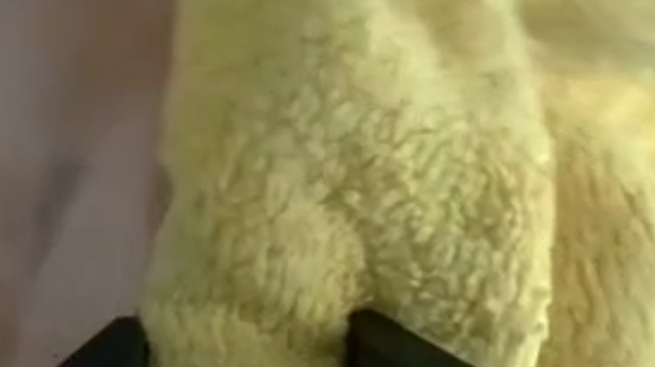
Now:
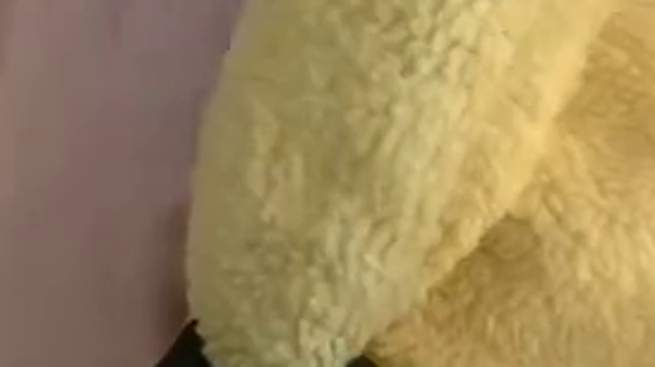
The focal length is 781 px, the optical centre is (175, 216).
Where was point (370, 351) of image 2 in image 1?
moved
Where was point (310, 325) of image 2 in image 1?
moved
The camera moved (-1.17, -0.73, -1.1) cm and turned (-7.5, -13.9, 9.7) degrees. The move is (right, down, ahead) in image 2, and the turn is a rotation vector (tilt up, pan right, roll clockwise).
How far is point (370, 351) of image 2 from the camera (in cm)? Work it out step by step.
Same point in image 1: it moved, so can't triangulate
Depth by eye ≈ 10.2 cm
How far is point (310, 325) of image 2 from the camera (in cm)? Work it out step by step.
Same point in image 1: it moved, so can't triangulate
Depth by eye ≈ 8.6 cm
